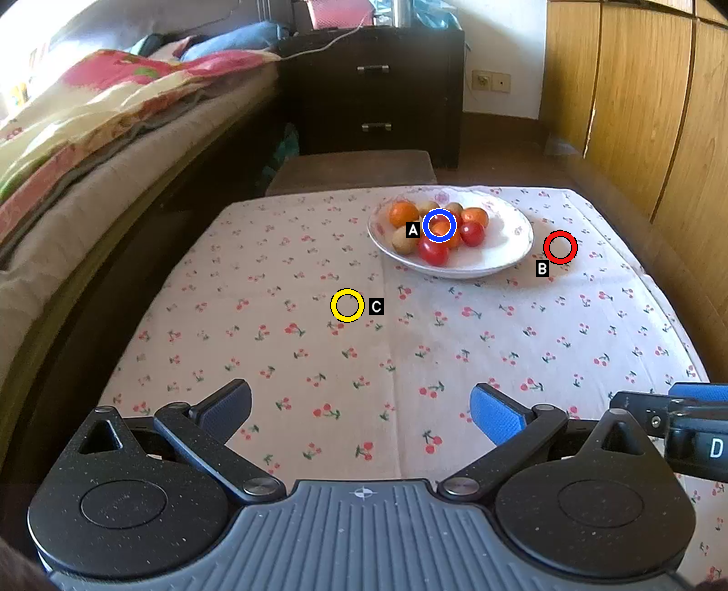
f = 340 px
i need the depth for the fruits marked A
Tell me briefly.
The depth is 0.354 meters.
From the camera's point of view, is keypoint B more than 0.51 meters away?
No
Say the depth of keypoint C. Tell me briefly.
The camera is 0.318 meters from keypoint C.
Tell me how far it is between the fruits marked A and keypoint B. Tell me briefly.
My estimate is 0.158 meters.
